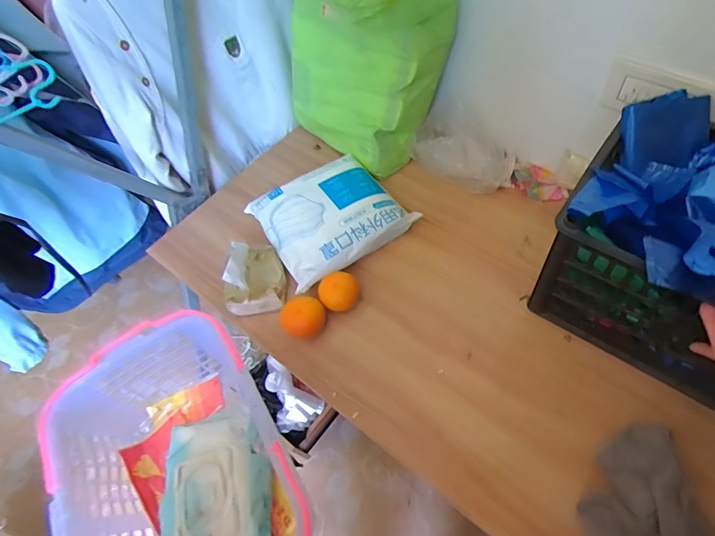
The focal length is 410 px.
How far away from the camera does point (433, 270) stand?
0.729 m

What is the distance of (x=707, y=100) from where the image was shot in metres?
0.503

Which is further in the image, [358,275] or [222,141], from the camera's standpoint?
[222,141]

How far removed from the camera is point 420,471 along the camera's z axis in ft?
1.983

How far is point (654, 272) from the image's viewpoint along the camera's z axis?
39.7 cm

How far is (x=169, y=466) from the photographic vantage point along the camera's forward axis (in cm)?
51.4

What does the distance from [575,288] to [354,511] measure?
0.976 meters

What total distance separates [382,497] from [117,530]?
0.886 metres

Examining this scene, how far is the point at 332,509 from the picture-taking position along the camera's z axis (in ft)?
3.966

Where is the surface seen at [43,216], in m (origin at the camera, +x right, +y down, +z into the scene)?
(-0.716, -0.118, 1.039)

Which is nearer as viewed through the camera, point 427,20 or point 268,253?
point 427,20

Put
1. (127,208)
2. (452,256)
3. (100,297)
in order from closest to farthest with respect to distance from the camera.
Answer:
1. (452,256)
2. (127,208)
3. (100,297)

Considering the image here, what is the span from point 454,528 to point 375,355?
2.466ft

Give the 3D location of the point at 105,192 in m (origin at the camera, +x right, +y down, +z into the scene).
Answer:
(-0.570, -0.173, 1.019)

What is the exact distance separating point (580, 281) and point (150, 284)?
5.419 ft

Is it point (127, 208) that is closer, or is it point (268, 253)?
point (268, 253)

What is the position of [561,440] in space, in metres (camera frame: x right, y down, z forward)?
(0.298, 0.252, 0.575)

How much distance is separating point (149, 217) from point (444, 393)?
920 millimetres

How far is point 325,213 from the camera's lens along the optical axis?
76.3cm

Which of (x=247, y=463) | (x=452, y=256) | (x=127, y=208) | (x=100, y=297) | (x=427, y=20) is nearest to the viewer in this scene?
(x=247, y=463)

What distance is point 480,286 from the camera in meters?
0.699

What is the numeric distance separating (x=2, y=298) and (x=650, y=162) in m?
1.317

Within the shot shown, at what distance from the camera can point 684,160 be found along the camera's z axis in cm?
52.1
